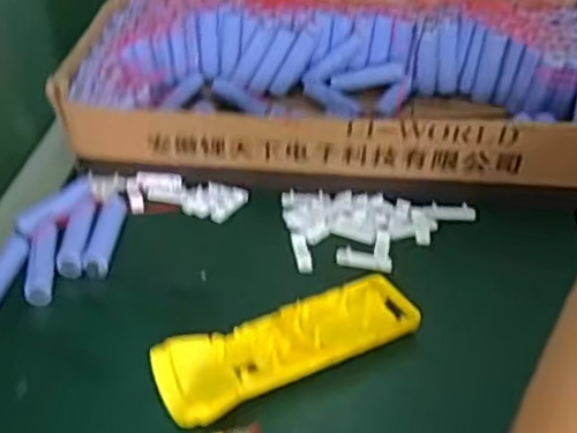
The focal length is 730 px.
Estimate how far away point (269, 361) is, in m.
0.429
